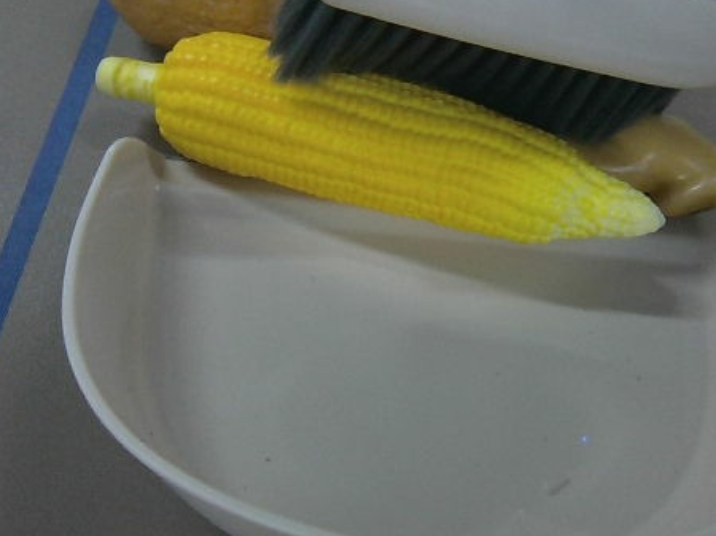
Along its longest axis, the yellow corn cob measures 0.204 m.
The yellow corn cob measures 0.044 m across.
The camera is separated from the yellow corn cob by 0.248 m.
